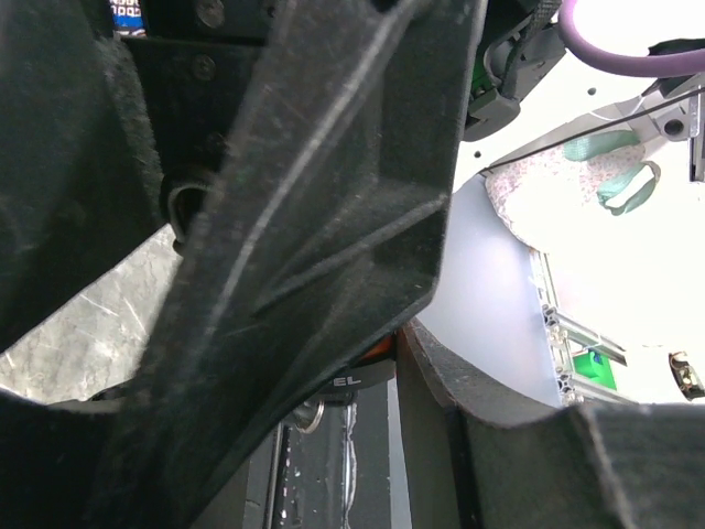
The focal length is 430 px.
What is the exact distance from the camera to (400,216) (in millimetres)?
82

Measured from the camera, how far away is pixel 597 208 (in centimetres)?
77.9

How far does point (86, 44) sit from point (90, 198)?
3.1 centimetres

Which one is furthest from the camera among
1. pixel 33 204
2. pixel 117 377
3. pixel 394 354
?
pixel 117 377

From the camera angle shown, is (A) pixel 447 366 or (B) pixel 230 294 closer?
(B) pixel 230 294

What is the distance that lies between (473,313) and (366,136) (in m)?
0.588

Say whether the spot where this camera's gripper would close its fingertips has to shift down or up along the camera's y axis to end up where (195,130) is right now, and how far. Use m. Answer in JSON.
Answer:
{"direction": "up", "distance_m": 0.052}

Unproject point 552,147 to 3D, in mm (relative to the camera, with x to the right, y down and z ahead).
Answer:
(334, -199, 710)

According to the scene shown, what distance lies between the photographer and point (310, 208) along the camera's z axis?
0.065 meters

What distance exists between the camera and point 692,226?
769 mm

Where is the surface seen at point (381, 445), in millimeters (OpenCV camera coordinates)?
(31, 179, 432)

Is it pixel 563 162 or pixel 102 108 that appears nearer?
pixel 102 108

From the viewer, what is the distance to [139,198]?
111 mm

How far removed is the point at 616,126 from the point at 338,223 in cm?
77.5

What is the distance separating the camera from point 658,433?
0.033m

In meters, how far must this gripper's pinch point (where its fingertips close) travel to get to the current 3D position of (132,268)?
0.266

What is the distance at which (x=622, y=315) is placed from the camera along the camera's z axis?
898mm

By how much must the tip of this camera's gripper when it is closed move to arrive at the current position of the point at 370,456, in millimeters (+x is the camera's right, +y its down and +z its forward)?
(25, 166, 268)

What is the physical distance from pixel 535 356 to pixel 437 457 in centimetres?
70.1

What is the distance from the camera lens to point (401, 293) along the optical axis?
95 millimetres

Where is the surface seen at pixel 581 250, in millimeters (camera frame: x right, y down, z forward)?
(464, -33, 865)

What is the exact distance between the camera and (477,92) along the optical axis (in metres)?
0.199

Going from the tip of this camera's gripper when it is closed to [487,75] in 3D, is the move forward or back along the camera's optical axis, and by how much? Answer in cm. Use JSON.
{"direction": "forward", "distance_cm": 4.3}

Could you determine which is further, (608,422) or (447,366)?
(447,366)

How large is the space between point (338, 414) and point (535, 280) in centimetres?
55.2

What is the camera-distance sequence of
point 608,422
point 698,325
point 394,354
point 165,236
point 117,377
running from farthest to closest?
point 698,325 → point 165,236 → point 117,377 → point 394,354 → point 608,422

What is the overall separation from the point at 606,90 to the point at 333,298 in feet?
1.144
